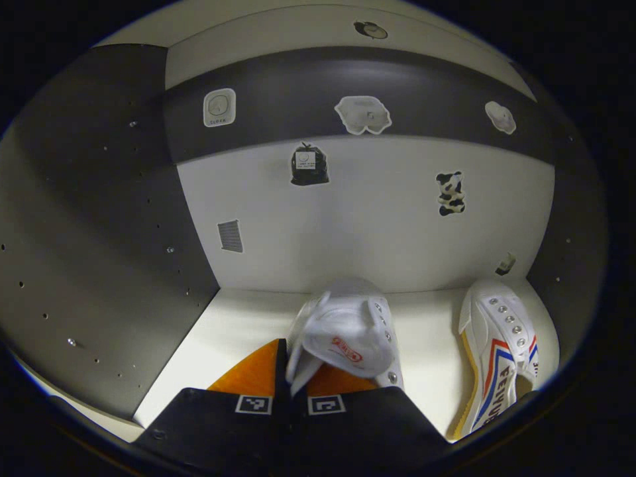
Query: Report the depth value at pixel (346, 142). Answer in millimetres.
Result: 167 mm.
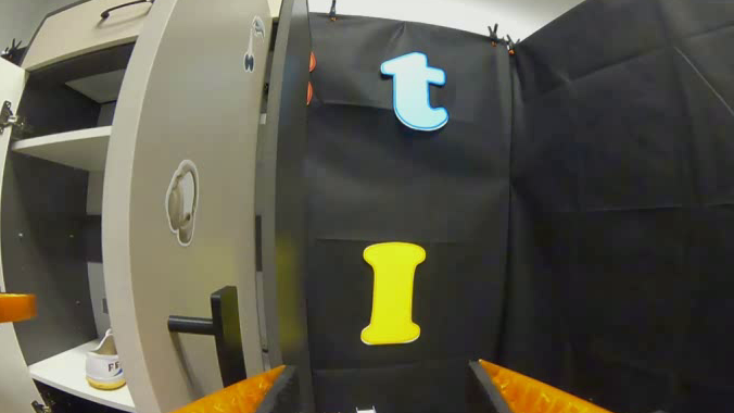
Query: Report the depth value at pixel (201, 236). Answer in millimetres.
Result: 213 mm.
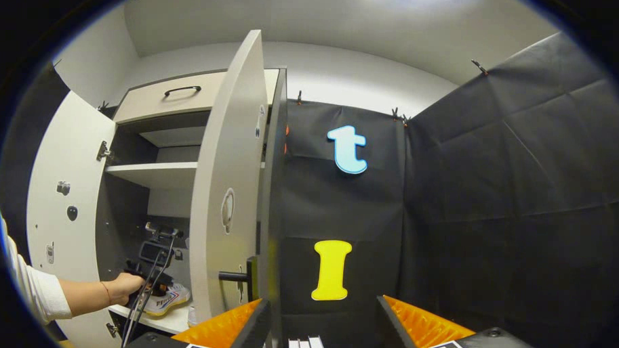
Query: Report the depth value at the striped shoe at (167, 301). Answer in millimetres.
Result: 405 mm.
